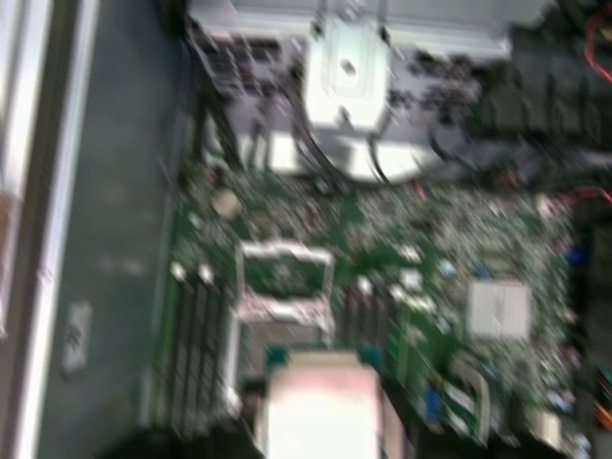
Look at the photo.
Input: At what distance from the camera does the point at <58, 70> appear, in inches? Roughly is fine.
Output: Roughly 6 in.
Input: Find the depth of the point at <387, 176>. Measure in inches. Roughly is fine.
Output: Roughly 13 in.
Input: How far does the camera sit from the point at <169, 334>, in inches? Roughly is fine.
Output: Roughly 12 in.
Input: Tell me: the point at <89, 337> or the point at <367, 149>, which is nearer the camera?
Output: The point at <89, 337>.
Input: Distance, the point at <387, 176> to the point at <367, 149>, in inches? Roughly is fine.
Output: Roughly 1 in.
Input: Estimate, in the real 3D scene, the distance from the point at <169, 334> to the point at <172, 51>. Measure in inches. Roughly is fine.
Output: Roughly 8 in.
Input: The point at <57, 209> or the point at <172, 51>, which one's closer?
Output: The point at <57, 209>.
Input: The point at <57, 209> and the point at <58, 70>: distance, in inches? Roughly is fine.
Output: Roughly 2 in.
